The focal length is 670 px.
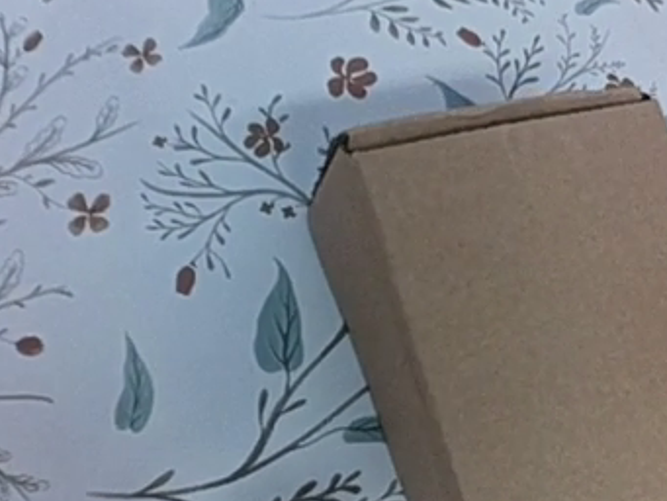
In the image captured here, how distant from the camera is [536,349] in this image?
144mm

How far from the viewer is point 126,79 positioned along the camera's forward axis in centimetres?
20.2

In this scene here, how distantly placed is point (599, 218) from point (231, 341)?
0.105 meters

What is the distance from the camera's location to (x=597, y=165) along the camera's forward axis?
15.8 cm

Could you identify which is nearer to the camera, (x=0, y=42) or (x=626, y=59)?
(x=0, y=42)

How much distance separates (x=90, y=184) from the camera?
192 millimetres

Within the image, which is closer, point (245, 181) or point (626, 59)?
point (245, 181)

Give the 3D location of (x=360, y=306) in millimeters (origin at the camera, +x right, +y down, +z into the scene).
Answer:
(7, 14, 169)

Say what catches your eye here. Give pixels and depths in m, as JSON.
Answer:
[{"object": "box", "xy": [572, 417], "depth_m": 0.141}]

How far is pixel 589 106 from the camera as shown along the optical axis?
0.534 feet

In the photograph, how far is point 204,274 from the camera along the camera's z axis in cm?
19.1

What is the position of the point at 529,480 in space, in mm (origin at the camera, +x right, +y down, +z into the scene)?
(43, 51, 136)

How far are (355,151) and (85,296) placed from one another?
0.297 feet

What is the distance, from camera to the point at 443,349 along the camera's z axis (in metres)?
0.141

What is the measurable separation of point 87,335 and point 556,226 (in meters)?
0.130

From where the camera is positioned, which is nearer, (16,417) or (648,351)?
(648,351)

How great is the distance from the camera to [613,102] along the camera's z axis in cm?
16.4

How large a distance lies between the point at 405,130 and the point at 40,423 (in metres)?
0.127
